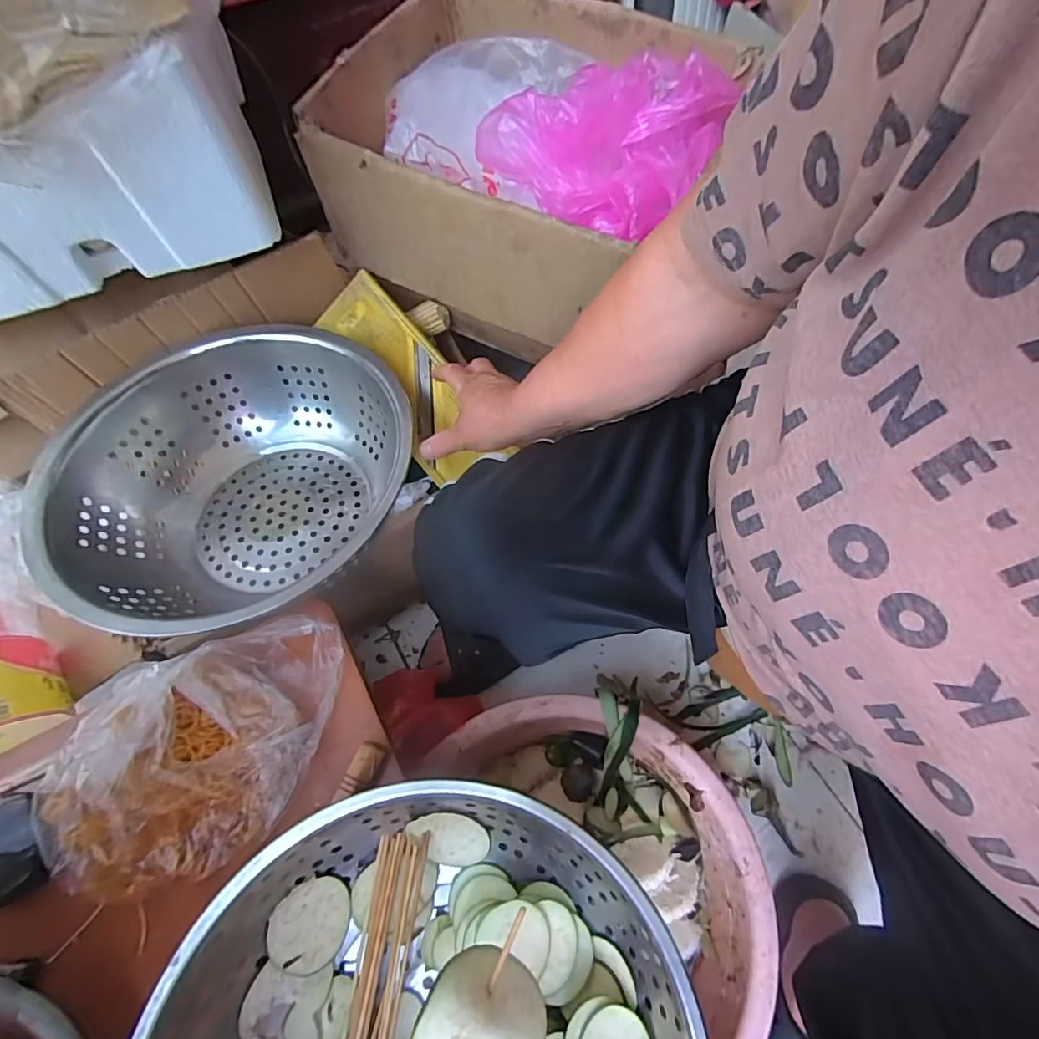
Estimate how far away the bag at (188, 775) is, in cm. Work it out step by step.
Opposite edges: (35, 803), (335, 703)
Actual span ≈ 25.9 cm
Apparent span = √((335 − 35)² + (803 − 703)²) = 316 px
Focal length ≈ 520 px
Distance from the camera = focal length × actual span / apparent span = 520 × 25.9 / 316 = 42.6 cm
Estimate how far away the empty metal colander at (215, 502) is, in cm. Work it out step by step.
Opposite edges: (32, 582), (406, 396)
Actual span ≈ 44.8 cm
Apparent span = √((406 − 32)² + (582 − 396)²) = 418 px
Distance from the camera = focal length × actual span / apparent span = 520 × 44.8 / 418 = 55.7 cm
